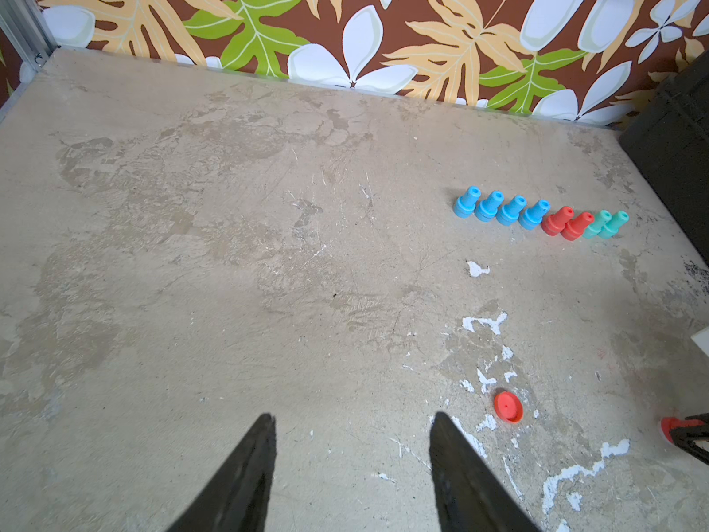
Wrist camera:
end effector advance needed to reach the cap at (x=508, y=406) - 14.2 centimetres
left or right from the jaws to the cap at (x=508, y=406) - Right
